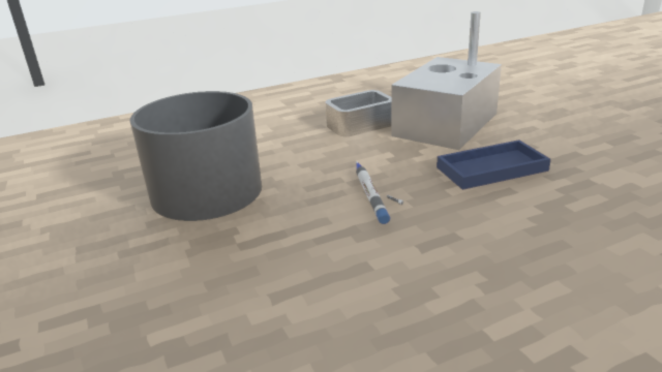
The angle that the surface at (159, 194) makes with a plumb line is 1 degree.
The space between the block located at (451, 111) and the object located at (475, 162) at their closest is 2.7 cm.
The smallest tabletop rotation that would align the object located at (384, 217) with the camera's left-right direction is 80 degrees.
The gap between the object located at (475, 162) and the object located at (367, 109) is 11.7 cm.
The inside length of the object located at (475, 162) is 8.8 cm.
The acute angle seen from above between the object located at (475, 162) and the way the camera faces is 73 degrees.
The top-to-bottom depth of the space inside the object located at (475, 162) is 1.0 cm.
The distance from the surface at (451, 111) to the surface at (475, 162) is 6.2 cm.
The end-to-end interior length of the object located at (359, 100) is 6.3 cm.
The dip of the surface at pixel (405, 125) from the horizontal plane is 90 degrees.
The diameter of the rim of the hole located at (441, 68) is 3.3 cm.
